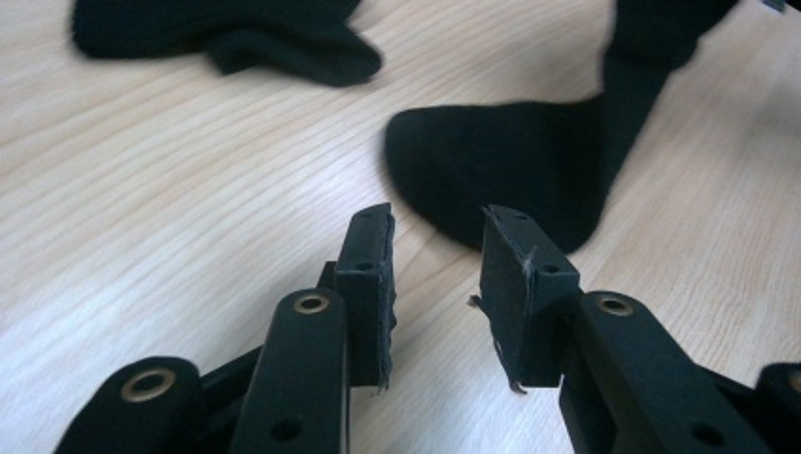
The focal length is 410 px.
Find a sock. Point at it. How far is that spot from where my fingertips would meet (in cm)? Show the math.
Where the fingertips would meet: at (435, 254), depth ~ 11.4 cm
Sock: at (289, 34), depth ~ 16.6 cm
Ahead = object depth - fingertip depth = 16.6 - 11.4 = 5.2 cm
Right of the fingertips ~ -5.5 cm
Down from the fingertips ~ -8.6 cm
Straight-line distance = sqrt(ahead**2 + right**2 + down**2) = sqrt(5.2**2 + (-5.5)**2 + (-8.6)**2) = 11.5 cm
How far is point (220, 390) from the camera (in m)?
0.065
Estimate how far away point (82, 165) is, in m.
0.133
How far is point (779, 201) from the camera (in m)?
0.211
